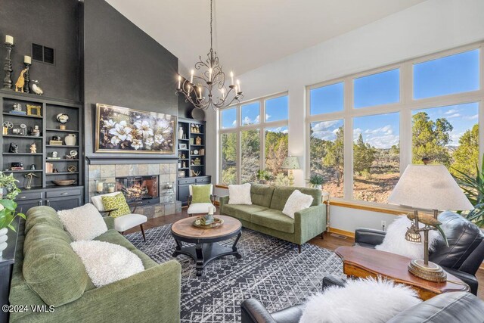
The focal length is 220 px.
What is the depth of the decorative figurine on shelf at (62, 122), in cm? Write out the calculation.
Edge pixels: (62, 113), (62, 130)
Real span ≈ 34.4 cm
Apparent span = 130 - 113 = 17 px
Depth = focal length * real span / apparent span = 220 * 34.4 / 17 = 445.2 cm
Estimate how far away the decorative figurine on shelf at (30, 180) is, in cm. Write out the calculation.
Edge pixels: (31, 172), (31, 188)
Real span ≈ 31.0 cm
Apparent span = 188 - 172 = 16 px
Depth = focal length * real span / apparent span = 220 * 31.0 / 16 = 426.2 cm
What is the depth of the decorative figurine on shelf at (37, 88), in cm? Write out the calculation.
Edge pixels: (32, 79), (40, 95)
Real span ≈ 32.6 cm
Apparent span = sqrt((40 - 32)^2 + (95 - 79)^2) = 18 px
Depth = focal length * real span / apparent span = 220 * 32.6 / 18 = 398.4 cm
